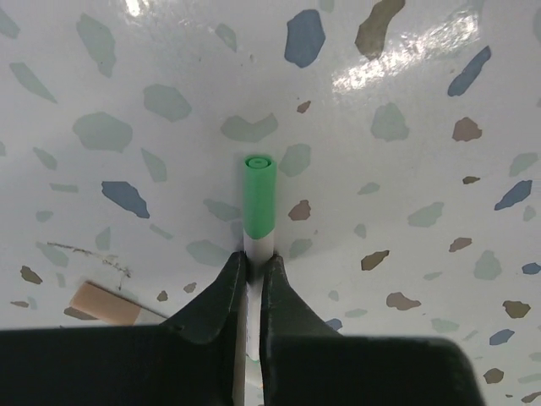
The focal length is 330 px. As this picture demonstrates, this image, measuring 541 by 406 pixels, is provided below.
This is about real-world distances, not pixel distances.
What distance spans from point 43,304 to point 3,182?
0.247ft

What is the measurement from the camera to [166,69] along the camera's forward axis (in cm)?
10.3

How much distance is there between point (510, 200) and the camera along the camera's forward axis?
132 mm

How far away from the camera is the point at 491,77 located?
0.104m

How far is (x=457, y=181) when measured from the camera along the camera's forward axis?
127mm

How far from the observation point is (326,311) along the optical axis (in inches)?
6.82

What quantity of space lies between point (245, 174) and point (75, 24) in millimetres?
68

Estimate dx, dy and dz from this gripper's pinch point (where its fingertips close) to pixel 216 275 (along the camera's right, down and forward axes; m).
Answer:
(-0.020, 0.009, 0.009)

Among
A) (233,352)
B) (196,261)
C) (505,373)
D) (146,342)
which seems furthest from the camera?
(505,373)

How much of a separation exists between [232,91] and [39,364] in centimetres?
9.2

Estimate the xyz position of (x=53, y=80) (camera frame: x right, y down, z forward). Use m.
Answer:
(-0.071, -0.040, 0.105)

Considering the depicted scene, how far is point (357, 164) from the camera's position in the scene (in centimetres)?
12.3

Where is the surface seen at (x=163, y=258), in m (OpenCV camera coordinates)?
(-0.051, 0.024, 0.150)

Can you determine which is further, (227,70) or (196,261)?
(196,261)

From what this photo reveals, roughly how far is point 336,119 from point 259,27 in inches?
1.50

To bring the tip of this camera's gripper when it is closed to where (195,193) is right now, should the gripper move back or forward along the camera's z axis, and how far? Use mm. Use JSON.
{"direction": "back", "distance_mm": 18}

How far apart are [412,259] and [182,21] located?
132 millimetres

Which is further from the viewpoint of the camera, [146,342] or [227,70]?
[227,70]

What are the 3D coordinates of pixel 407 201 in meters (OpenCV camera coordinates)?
(0.053, -0.002, 0.133)

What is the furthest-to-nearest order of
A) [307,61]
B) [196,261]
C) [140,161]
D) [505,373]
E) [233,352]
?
1. [505,373]
2. [196,261]
3. [140,161]
4. [307,61]
5. [233,352]

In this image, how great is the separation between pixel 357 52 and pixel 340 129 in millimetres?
25

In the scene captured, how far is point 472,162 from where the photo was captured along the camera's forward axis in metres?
0.122

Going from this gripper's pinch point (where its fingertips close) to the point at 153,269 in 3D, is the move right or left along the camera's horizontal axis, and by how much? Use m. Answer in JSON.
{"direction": "left", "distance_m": 0.050}

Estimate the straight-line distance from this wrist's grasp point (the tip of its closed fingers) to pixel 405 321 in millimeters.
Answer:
93

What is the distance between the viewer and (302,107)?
11.0 cm

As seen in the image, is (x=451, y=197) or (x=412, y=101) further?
(x=451, y=197)

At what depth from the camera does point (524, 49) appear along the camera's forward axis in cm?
10.0
